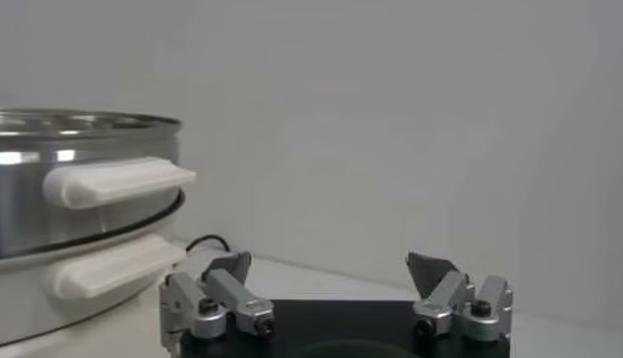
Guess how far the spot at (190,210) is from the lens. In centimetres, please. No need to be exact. It's roughly 69 cm from the lens.
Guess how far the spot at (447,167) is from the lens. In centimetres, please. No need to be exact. It's roughly 52 cm from the lens.
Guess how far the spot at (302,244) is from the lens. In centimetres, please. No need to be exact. It's roughly 62 cm from the lens.
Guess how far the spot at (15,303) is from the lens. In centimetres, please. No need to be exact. It's roughly 25 cm from the lens.
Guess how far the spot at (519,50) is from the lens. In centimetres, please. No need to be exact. It's roughly 47 cm from the lens.
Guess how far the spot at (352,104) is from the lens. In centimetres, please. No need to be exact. It's roughly 55 cm from the lens.
